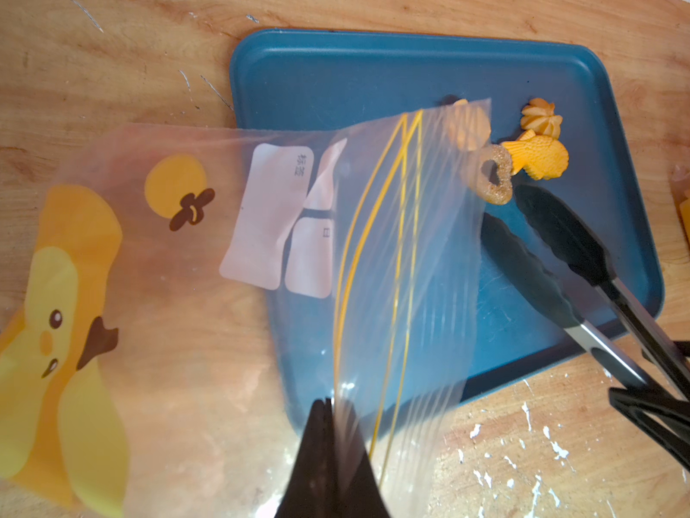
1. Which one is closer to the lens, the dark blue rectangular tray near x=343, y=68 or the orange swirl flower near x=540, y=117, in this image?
dark blue rectangular tray
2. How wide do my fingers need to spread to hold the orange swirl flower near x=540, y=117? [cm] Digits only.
3.8
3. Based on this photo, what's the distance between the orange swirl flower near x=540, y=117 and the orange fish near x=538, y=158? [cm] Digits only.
4.1
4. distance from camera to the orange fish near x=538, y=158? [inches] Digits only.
10.0
